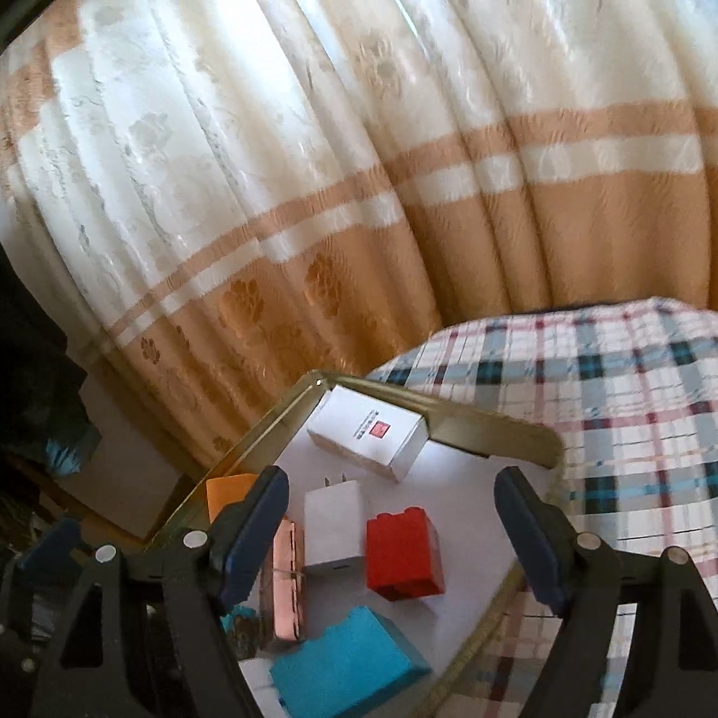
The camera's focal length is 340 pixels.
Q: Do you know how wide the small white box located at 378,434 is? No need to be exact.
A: I'd estimate 4 cm.
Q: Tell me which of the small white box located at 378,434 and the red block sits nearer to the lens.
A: The red block sits closer.
